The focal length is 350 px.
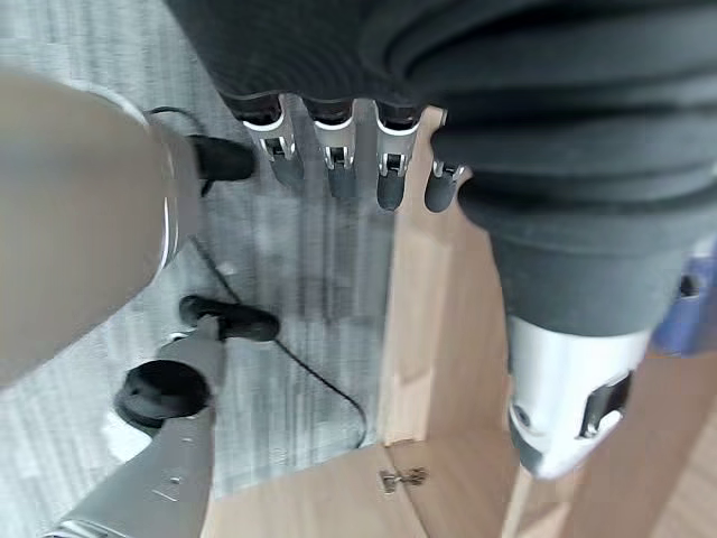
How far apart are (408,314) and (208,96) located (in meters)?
0.52

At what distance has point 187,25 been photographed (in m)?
0.07

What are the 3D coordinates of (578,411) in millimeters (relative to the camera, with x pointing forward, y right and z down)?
(67, 41, 24)

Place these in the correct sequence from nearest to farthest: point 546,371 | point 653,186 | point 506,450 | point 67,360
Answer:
point 653,186 → point 546,371 → point 67,360 → point 506,450

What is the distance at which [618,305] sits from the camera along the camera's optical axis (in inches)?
2.13

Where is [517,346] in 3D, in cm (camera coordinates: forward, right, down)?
(6.9, 3.0, 1.2)

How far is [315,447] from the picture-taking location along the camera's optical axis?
85.1 cm

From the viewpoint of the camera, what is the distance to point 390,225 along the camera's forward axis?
2.336 ft

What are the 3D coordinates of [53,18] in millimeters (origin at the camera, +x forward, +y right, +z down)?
(474, -430, -370)

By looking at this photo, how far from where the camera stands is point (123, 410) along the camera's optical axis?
0.35 m

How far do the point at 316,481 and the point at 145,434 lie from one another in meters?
0.53

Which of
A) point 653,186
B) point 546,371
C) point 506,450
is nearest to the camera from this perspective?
point 653,186

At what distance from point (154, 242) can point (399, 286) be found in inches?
21.16

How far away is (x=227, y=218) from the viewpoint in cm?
61.9

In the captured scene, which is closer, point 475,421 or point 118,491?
point 118,491

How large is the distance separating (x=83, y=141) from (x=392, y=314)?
61.8 cm

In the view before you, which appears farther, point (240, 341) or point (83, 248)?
point (240, 341)

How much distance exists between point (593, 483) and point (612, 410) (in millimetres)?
520

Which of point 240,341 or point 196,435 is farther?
point 240,341

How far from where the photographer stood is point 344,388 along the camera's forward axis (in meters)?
0.82

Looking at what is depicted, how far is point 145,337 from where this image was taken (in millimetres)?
648

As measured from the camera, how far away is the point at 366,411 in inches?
34.05

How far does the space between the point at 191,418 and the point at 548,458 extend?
369mm
